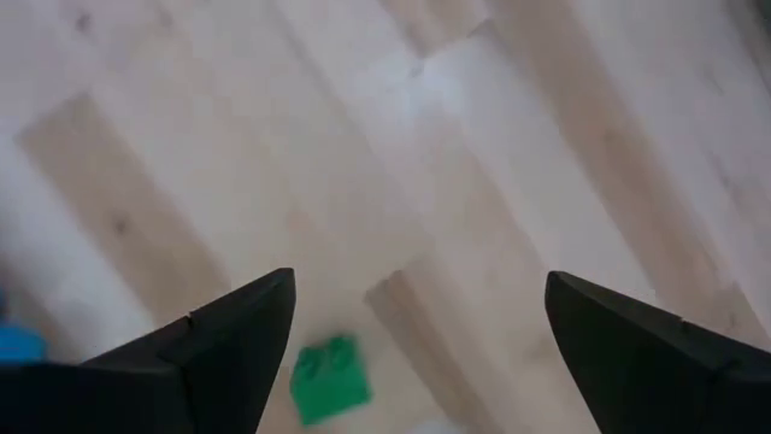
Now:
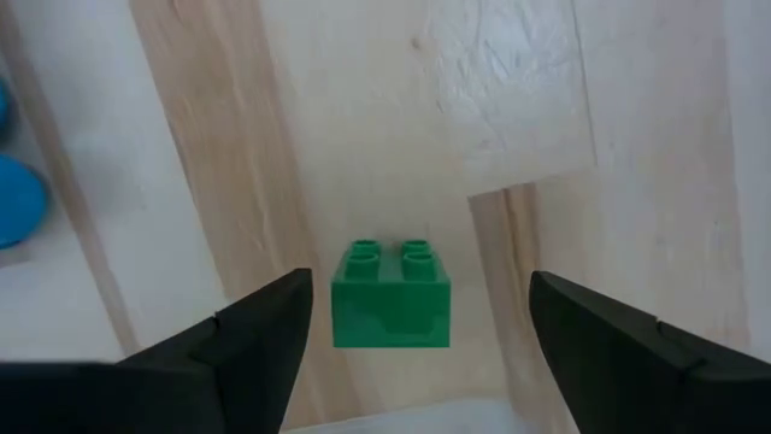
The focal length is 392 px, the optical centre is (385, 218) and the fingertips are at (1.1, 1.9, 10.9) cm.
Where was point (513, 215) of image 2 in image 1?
[397, 297]
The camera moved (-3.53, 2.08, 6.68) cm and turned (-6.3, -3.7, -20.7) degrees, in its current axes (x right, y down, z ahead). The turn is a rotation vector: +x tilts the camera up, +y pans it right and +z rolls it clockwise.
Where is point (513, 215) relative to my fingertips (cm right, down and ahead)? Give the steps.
In image 1: (397, 297)
Lens distortion: small
Corrected for the turn = (397, 297) rotated by (6.3, 3.7, 20.7) degrees = (401, 258)
Parallax in x = 401 - 513 = -112 px
Pixels from centre = 401 - 385 = 16 px
Depth = (focal length · move right - pixels from centre · move ahead) / parallax = (392 · (-3.53) - 16 · 6.68) / (-112) = (-1383.76 - 106.88) / (-112) = -1490.64 / (-112) = 13.3 cm
Right of the camera = (x - centre x) · depth / focal length = (513 - 385) · 13.3 / 392 = 4.3 cm
Down from the camera = (y - centre y) · depth / focal length = (215 - 218) · 13.3 / 392 = -0.1 cm
Offset = (right, down, depth) - fingertips = (4.3, -0.1, 13.3) - (1.1, 1.9, 10.9) = (3.2, -2.0, 2.4) cm
Between the fingers? no
